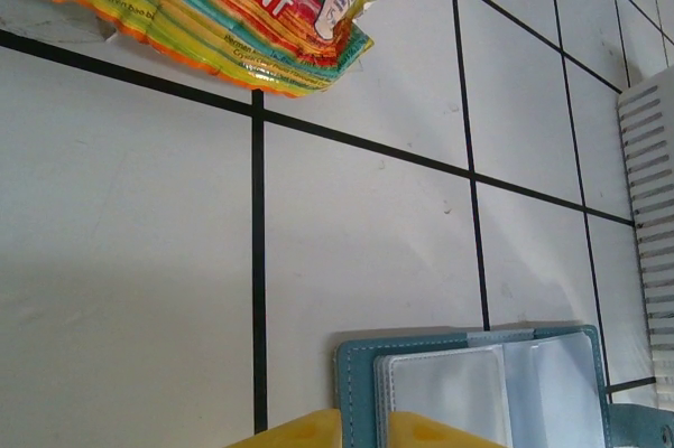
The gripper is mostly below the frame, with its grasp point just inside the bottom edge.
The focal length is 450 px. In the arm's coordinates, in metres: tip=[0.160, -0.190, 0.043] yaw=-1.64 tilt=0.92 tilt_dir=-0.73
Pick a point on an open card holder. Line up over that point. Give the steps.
Open card holder: at (494, 386)
Where the gripper would land: (280, 418)
Error right in the image ≈ 0.081 m
Error up in the image ≈ 0.007 m
Image right, in the arm's axes = (cos(yaw), sin(yaw)) = (cos(-1.64), sin(-1.64)) = (-0.069, -0.998)
Image up, in the arm's axes = (-sin(yaw), cos(yaw)) = (0.998, -0.069)
Move = error right × image right + error up × image up = 0.081 × (-0.069, -0.998) + 0.007 × (0.998, -0.069) = (0.001, -0.081) m
Goal = tip + move = (0.160, -0.190) + (0.001, -0.081) = (0.161, -0.271) m
Length of the move = √(0.001² + (-0.081)²) = 0.081 m
Already lined up (within 0.02 m)? 0.081 ≥ 0.02, so no
